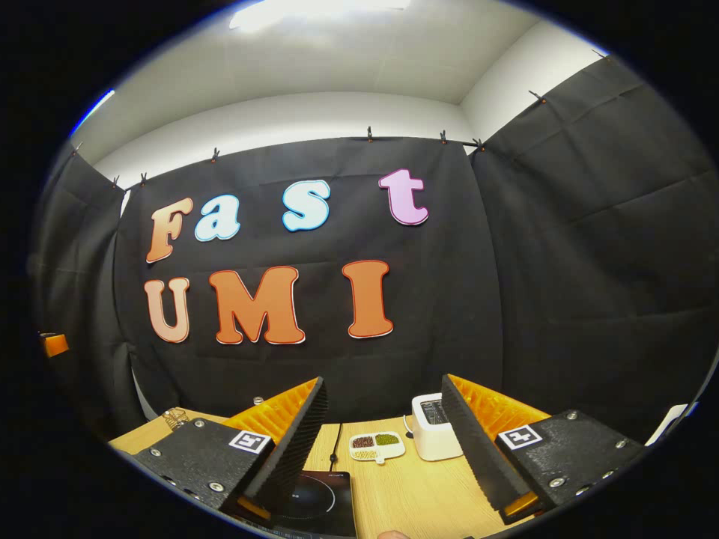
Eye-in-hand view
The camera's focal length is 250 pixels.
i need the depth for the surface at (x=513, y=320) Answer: The surface at (x=513, y=320) sits about 813mm away.
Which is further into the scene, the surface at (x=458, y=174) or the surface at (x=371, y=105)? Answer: My answer is the surface at (x=371, y=105).
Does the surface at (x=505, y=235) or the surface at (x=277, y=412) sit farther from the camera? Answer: The surface at (x=505, y=235) is more distant.
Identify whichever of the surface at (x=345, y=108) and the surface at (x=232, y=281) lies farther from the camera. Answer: the surface at (x=345, y=108)
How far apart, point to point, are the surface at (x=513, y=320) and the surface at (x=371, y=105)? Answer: Just about 2126mm.
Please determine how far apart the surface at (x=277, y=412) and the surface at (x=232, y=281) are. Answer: Around 817mm, point to point.
